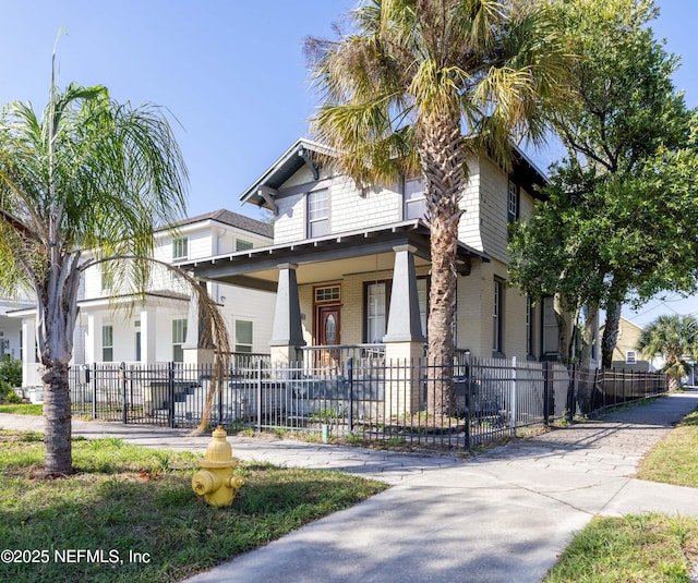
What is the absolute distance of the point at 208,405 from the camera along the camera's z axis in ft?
26.7

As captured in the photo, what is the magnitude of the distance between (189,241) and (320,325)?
7868 mm

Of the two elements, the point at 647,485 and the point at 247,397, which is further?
the point at 247,397

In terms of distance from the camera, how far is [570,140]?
51.9ft

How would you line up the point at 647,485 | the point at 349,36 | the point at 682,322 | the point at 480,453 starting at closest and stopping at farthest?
the point at 647,485, the point at 480,453, the point at 349,36, the point at 682,322

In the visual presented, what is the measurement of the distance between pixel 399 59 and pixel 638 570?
33.4 ft

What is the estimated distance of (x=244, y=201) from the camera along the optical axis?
18.3 metres

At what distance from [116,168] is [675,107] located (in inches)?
528

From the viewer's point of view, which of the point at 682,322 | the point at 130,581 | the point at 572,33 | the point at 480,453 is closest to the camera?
the point at 130,581

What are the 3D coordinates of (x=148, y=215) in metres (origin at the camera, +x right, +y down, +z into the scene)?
(-2.54, -0.97, 7.00)

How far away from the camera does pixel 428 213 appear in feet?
37.9

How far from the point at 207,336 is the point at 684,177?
10.6m

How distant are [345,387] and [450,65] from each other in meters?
7.15

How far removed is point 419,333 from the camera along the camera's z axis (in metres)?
11.6

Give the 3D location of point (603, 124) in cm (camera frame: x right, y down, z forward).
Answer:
(682, -447, 1480)

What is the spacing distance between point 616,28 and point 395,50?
6.71 m

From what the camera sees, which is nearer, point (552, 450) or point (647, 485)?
point (647, 485)

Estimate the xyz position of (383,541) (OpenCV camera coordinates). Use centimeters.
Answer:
(29, 210, 464)

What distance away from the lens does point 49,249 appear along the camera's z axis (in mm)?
6672

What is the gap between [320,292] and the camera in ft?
58.7

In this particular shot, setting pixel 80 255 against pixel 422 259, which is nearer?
pixel 80 255

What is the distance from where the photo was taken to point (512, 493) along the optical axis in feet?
20.6

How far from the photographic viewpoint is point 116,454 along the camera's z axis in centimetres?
806
